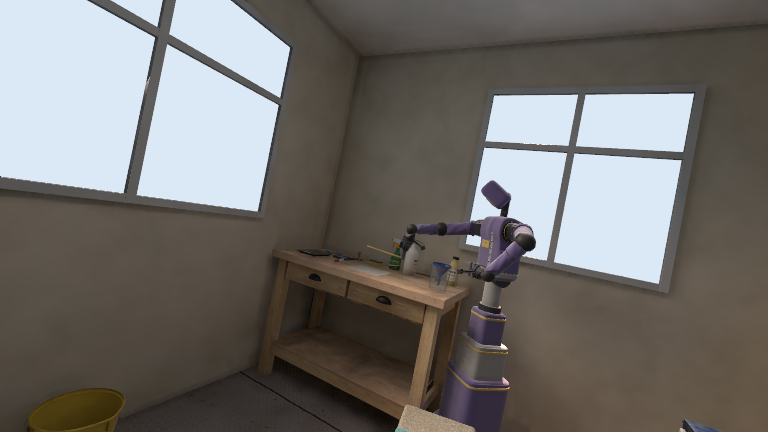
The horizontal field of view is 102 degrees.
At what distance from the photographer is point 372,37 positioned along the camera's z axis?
2452 mm

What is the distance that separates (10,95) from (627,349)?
296.7cm

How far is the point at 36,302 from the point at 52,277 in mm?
102

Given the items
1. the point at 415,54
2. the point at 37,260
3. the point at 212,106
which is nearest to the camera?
the point at 37,260

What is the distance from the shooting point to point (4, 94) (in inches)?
42.42

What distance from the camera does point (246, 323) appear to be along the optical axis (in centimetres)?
217.2

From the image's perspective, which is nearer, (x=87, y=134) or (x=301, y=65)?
(x=87, y=134)

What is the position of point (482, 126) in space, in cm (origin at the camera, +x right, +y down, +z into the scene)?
(68.9, -62.6, 220.5)

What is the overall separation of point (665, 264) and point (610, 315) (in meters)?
0.39

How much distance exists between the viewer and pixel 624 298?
1784 mm

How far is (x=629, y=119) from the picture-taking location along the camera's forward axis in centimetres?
184.8

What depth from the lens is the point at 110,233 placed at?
141.1cm

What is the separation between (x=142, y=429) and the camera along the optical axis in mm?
1534

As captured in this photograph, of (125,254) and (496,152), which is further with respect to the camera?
(496,152)

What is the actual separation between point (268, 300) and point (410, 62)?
2.16m

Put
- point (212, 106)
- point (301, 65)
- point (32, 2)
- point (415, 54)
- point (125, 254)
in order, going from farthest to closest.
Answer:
point (415, 54)
point (301, 65)
point (212, 106)
point (125, 254)
point (32, 2)

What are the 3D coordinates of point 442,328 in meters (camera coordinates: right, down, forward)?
(0.414, 0.796, 2.230)

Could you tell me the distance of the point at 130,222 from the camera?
147.1cm

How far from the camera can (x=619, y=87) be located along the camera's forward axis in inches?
73.42

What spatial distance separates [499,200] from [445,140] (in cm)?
83.9

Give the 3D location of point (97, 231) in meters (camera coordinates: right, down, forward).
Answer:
(-1.244, 0.067, 1.369)

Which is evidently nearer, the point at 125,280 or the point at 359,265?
the point at 125,280

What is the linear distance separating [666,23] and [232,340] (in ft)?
10.57
